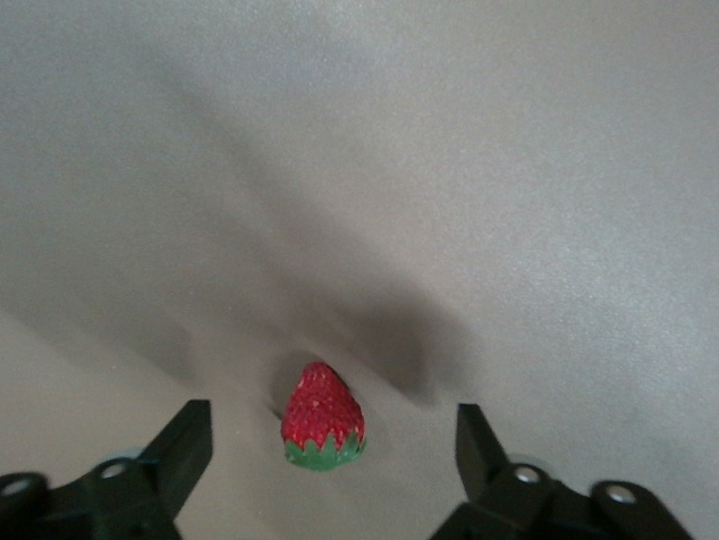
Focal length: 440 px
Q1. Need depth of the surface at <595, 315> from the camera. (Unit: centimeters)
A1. Around 15.8 cm.

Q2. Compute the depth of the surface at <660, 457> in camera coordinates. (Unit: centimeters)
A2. Estimated at 16.7 cm.

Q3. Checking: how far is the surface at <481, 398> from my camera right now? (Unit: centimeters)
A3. 16.7 cm from the camera.

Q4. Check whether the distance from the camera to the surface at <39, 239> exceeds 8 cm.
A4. yes

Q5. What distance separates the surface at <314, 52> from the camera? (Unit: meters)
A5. About 0.147 m from the camera.

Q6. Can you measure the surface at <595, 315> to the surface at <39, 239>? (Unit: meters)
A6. Around 0.210 m, point to point.

